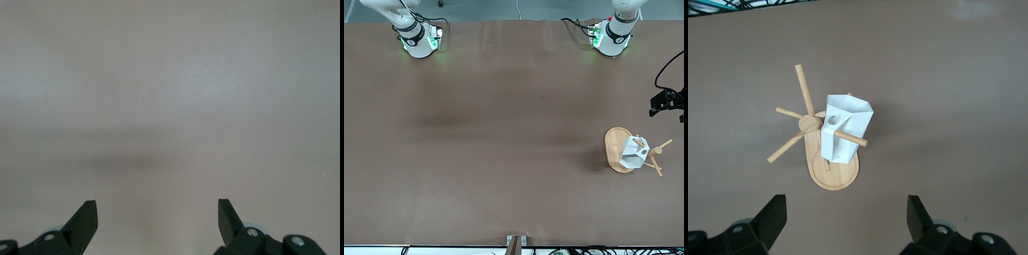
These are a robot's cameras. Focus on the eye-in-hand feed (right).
How much does the wrist need to advance for the fingertips to be even with the cup located at x=844, y=130?
A: 4.1 in B: 6.4 in
B: 6.4 in
Does the cup located at x=844, y=130 lie left or right of the jaws?
A: left B: right
A: left
sideways move needed to align with the rack located at x=833, y=175?
A: 2.4 in to the left B: 2.4 in to the right
A: 2.4 in to the left
Tell me how much farther the gripper must advance to line up with the rack located at x=833, y=175.
A: 9.2 in B: 5.4 in C: 26.6 in D: 15.6 in
D: 15.6 in
How far above or below the gripper's pointing line is the cup located at x=844, y=130 in the wrist camera image?
A: 1.8 in up B: 1.8 in down
A: 1.8 in up
